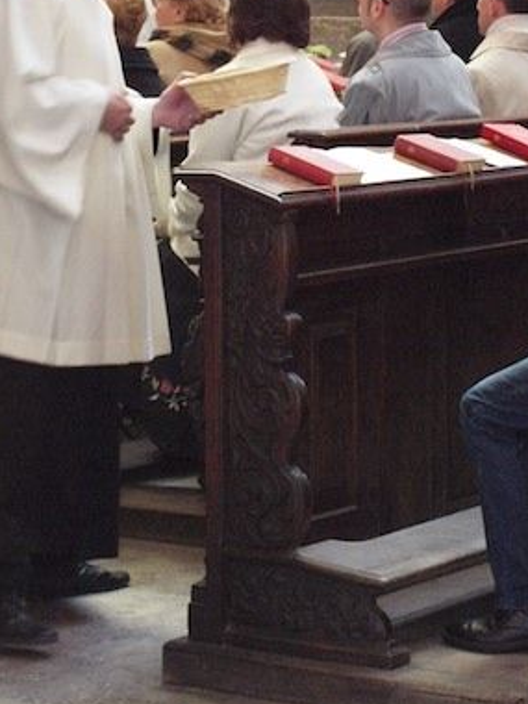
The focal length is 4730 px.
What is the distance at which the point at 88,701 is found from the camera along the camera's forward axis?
10.2 metres

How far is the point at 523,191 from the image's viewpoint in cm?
1180

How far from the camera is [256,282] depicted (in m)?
10.3

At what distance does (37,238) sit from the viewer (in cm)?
1075

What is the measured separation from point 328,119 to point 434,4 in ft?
10.5

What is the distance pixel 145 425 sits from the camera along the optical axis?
1380 cm

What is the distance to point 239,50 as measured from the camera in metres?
11.8

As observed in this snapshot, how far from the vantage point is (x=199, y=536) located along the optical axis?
12.7 meters

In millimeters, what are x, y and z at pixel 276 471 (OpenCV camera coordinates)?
(28, 260, 10292)

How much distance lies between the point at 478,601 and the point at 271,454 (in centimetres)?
78

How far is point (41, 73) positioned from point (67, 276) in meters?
0.47

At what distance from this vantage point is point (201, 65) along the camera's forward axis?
1326 cm

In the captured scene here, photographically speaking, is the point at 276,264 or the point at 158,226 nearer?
the point at 276,264

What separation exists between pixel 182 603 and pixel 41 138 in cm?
146

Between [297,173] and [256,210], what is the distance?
0.28m

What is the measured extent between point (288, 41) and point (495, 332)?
918mm

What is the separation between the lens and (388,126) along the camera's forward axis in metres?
11.5

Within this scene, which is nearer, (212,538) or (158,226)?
(212,538)

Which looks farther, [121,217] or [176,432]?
[176,432]

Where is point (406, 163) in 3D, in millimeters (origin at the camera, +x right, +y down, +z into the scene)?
(333, -439, 11036)

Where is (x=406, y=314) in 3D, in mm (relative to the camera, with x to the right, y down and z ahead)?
(341, -91, 11312)
